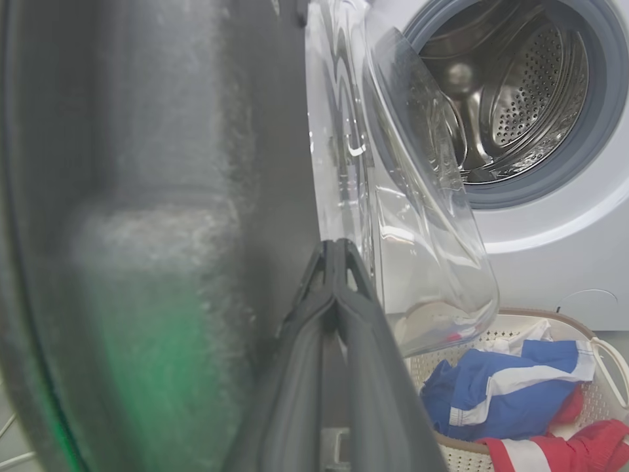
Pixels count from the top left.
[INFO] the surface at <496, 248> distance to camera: 21.3 inches
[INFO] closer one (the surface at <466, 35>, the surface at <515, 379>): the surface at <515, 379>
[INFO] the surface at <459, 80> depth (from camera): 29.5 inches
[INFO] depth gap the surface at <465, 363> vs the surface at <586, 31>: 7.7 inches
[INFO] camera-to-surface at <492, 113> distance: 30.2 inches
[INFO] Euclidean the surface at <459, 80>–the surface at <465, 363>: 25.8 inches
